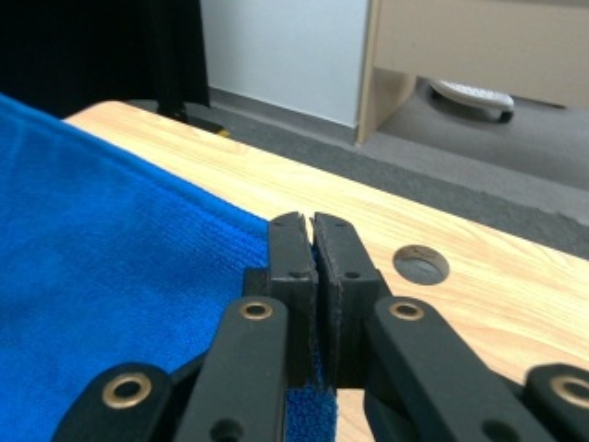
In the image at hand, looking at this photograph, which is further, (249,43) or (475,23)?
(249,43)

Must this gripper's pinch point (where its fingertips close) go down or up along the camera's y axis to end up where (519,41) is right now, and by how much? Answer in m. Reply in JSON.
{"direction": "up", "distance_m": 0.523}

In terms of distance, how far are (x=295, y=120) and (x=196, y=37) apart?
53.3 cm

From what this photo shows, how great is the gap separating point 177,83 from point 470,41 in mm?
1071

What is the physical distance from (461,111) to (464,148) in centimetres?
32.7

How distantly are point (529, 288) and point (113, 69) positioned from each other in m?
1.67

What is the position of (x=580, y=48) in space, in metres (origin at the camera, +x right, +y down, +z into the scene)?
(0.767, -0.463, 1.113)

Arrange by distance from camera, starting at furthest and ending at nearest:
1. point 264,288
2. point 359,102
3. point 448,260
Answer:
point 359,102 → point 448,260 → point 264,288

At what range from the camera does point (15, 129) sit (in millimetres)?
187

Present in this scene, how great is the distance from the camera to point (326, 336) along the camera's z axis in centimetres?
8.1

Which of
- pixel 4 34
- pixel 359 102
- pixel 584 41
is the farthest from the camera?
pixel 359 102

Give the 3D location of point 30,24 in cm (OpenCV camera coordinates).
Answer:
(-87.0, -64.7, 125.9)

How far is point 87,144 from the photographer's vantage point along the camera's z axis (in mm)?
178

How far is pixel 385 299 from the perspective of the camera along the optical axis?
72mm

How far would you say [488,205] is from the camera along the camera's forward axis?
4.418 ft

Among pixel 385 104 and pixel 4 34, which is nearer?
pixel 4 34

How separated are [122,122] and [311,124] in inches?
48.01

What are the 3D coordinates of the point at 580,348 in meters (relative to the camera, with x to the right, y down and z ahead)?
(0.212, 0.095, 0.308)

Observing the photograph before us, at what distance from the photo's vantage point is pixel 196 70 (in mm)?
1533

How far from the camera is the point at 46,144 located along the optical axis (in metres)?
0.18

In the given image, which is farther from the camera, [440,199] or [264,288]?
[440,199]

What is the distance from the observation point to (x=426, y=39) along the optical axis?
1.32m

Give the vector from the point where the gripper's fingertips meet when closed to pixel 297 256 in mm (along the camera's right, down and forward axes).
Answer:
(-2, 1, -27)

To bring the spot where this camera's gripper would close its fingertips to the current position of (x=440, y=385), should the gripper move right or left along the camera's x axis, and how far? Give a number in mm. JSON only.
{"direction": "right", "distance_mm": 16}

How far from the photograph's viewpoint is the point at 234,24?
167.0 cm

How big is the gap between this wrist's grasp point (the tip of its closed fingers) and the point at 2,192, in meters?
0.17

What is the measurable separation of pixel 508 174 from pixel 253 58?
111.6 centimetres
